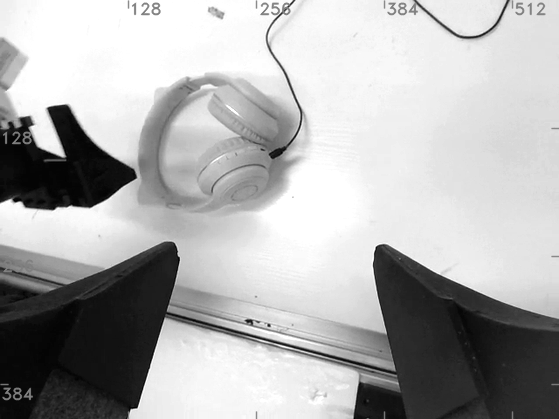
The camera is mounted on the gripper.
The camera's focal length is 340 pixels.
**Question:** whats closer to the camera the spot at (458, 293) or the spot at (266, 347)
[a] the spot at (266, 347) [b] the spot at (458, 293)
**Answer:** [b]

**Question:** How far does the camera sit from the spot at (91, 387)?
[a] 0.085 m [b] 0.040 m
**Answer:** [a]

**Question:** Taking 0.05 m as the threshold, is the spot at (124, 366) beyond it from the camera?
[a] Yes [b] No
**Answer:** [a]

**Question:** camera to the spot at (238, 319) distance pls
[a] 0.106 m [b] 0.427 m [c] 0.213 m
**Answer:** [b]

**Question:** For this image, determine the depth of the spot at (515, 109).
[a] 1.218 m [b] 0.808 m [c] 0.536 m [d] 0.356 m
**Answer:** [d]

